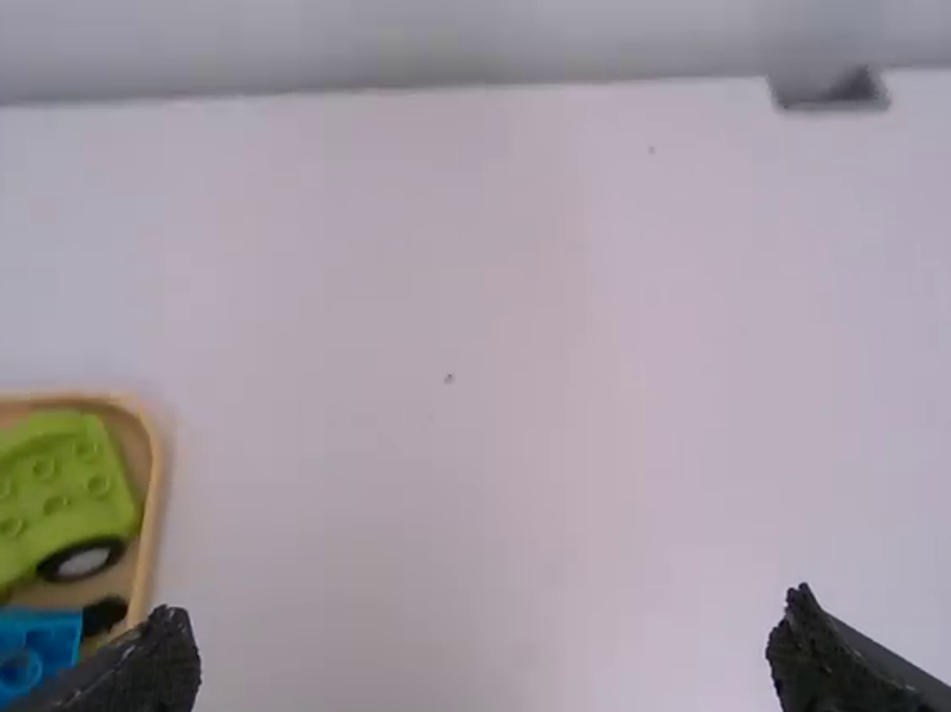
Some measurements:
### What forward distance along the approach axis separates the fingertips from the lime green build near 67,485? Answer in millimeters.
134 millimeters

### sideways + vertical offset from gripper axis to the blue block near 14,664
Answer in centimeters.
left 15.3 centimeters, down 9.9 centimeters

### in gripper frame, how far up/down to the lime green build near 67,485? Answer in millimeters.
down 60 millimeters

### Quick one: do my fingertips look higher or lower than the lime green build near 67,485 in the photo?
lower

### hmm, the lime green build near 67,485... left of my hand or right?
left

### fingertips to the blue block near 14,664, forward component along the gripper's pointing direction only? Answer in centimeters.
8.6 centimeters

